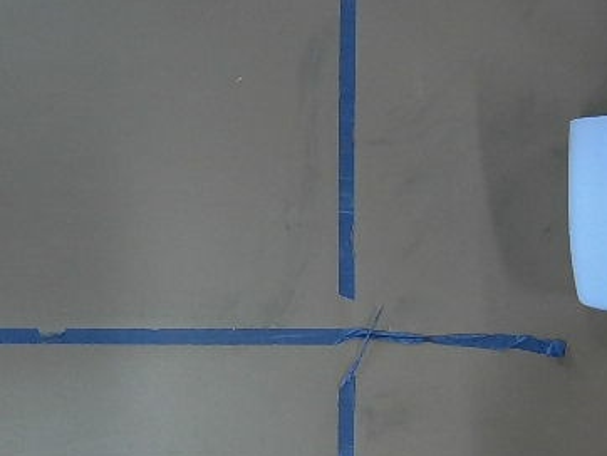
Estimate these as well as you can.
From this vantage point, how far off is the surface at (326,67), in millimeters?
About 484 mm from the camera.
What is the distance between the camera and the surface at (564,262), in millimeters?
About 476 mm from the camera.
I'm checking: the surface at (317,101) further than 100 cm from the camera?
no
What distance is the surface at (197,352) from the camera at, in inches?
The surface at (197,352) sits about 18.9 in away.
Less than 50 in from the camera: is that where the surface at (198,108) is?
yes
